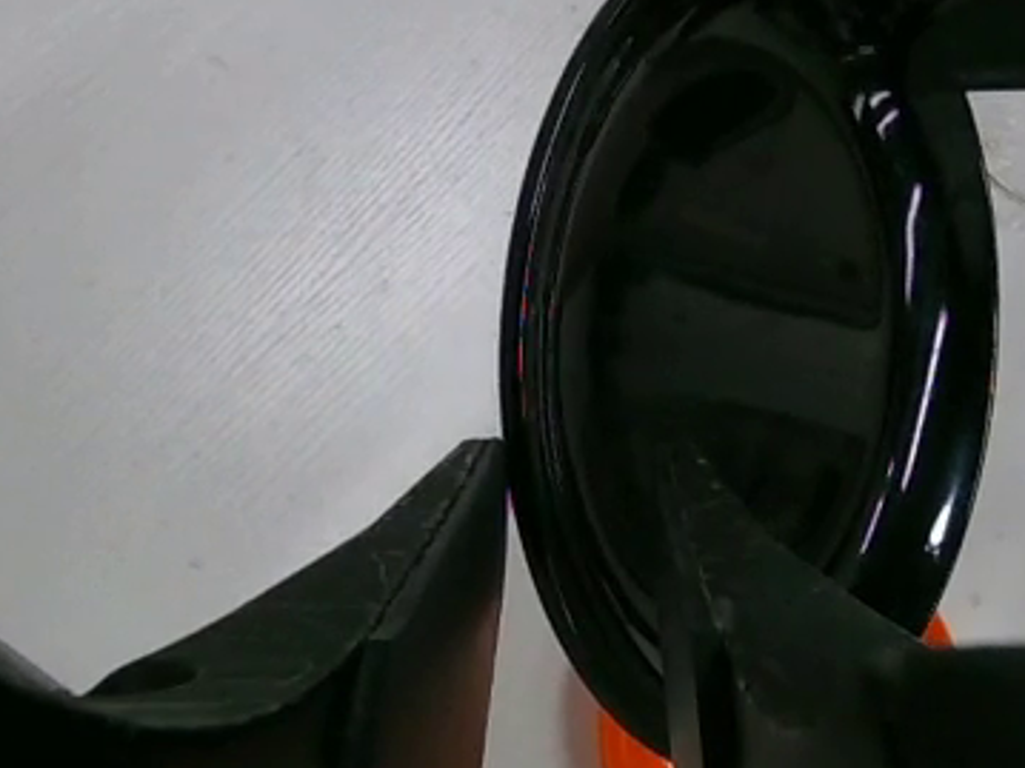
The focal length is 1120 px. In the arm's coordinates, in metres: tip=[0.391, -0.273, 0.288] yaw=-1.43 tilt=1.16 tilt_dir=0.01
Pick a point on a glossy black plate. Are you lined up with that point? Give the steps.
Glossy black plate: pixel (752, 269)
Going straight down, the gripper lands at: (546, 477)
Offset right in the picture ≈ 0.042 m
Offset up in the picture ≈ 0.040 m
Picture right, in the arm's axes = (cos(yaw), sin(yaw)) = (cos(-1.43), sin(-1.43)) = (0.140, -0.990)
Picture up, in the arm's axes = (-sin(yaw), cos(yaw)) = (0.990, 0.140)
Move = offset right × picture right + offset up × picture up = 0.042 × (0.140, -0.990) + 0.040 × (0.990, 0.140) = (0.045, -0.036) m
Target = tip + move = (0.391, -0.273) + (0.045, -0.036) = (0.436, -0.309) m
Distance to move = √(0.045² + (-0.036)²) = 0.058 m
Lined up (within 0.02 m)? 0.058 ≥ 0.02, so no
